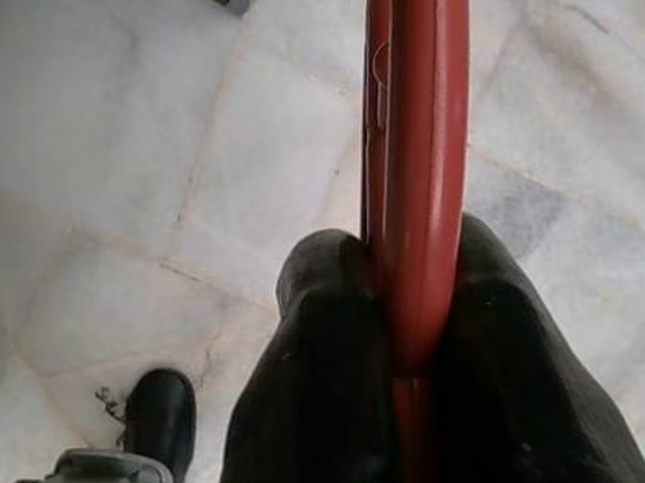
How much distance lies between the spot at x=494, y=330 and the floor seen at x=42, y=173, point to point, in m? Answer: About 0.658 meters, straight-line.
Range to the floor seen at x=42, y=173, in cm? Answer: 63.8 centimeters, roughly.
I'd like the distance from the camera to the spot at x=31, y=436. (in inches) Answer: 23.9 inches.
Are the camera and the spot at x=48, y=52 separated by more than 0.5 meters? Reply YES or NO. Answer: YES
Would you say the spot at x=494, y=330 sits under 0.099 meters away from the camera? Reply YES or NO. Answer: YES
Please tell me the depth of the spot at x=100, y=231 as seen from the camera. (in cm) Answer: About 63.9 centimeters.
